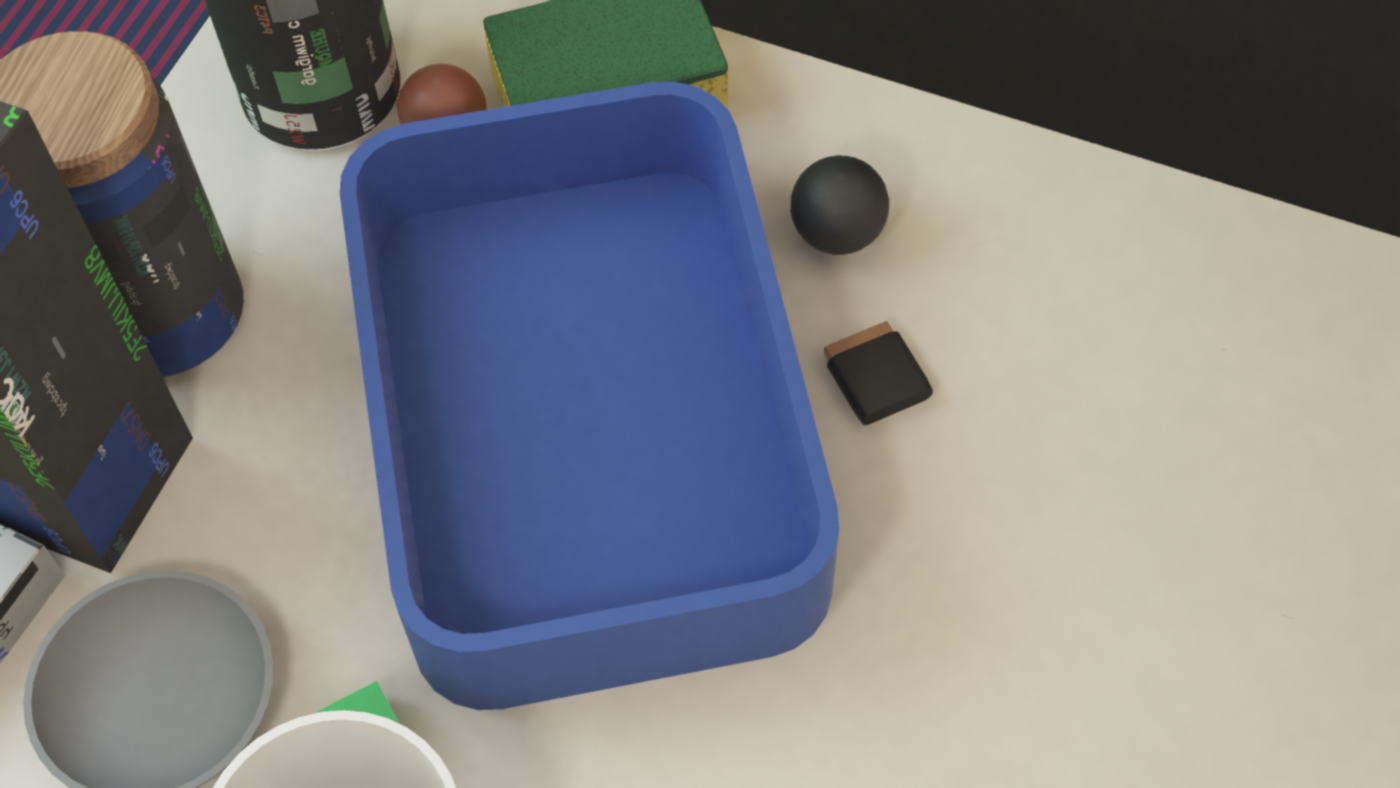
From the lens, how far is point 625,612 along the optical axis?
2.264ft

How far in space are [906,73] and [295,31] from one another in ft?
1.900

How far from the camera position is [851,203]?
2.635 feet

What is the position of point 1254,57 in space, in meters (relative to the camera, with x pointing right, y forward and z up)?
(0.332, 1.145, 0.202)

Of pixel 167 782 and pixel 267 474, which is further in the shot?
pixel 267 474

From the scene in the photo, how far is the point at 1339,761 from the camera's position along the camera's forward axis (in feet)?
2.356

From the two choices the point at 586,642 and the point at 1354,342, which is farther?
the point at 1354,342

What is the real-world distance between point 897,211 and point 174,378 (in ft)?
1.055

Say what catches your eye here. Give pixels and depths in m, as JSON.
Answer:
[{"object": "ball", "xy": [839, 204], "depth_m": 0.803}, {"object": "jar", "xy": [132, 188], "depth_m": 0.704}]

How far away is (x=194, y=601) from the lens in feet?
2.440

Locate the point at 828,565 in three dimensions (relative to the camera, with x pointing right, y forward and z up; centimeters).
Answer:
(4.7, 70.5, -6.3)

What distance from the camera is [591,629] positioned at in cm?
68.7

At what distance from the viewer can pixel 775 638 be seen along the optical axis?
728 mm

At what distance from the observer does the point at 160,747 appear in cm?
72.4

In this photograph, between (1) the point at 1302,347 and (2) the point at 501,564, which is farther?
(1) the point at 1302,347

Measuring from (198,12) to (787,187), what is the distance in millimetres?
1123

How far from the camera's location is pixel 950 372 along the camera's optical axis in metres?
0.806

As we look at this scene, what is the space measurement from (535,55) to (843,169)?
150 millimetres
